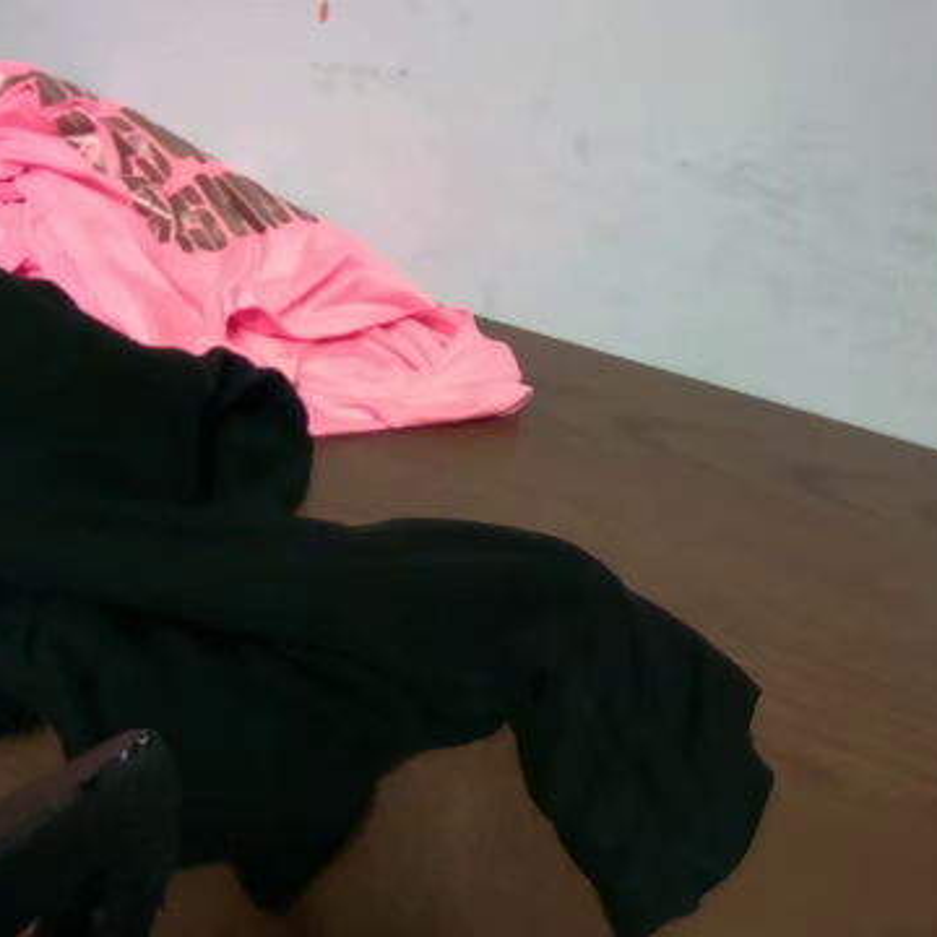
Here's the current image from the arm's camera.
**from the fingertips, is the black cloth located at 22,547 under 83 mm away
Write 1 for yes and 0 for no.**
0

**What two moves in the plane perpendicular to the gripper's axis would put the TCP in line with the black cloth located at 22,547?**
left: 146 mm, down: 47 mm

